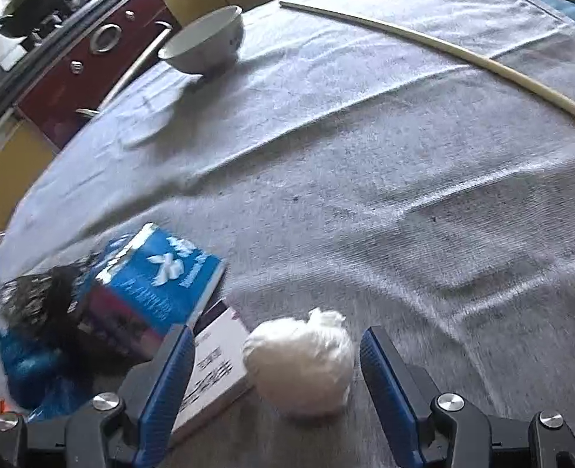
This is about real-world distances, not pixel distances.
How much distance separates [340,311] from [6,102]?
654 mm

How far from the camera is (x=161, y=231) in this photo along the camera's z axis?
0.21 meters

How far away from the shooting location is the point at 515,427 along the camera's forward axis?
71mm

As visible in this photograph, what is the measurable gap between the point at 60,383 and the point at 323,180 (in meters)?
0.21

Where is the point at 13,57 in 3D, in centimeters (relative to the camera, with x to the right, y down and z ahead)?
(-96.1, -62.9, 89.0)

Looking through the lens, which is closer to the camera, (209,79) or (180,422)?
(180,422)

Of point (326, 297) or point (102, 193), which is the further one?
point (102, 193)

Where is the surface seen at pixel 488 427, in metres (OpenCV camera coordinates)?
(0.048, 0.046, 0.067)

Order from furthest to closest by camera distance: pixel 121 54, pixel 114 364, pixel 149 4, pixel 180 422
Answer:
pixel 149 4 > pixel 121 54 > pixel 114 364 > pixel 180 422

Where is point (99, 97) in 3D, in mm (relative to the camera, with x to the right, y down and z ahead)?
(-397, -292, 655)

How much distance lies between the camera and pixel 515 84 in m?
0.21

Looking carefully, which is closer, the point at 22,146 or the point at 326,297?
the point at 326,297

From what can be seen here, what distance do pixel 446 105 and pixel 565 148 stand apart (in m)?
0.09

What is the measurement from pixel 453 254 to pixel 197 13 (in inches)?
45.89

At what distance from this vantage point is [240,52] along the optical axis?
1.390ft

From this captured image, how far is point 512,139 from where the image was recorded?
186 millimetres

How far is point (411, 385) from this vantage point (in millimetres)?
88

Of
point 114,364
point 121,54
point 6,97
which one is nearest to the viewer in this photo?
point 114,364

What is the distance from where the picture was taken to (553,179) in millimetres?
160

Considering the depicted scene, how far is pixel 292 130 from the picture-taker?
0.27 meters

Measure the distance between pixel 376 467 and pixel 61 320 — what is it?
19.2cm

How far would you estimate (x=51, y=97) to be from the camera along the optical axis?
0.55 meters

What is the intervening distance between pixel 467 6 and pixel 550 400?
365 millimetres
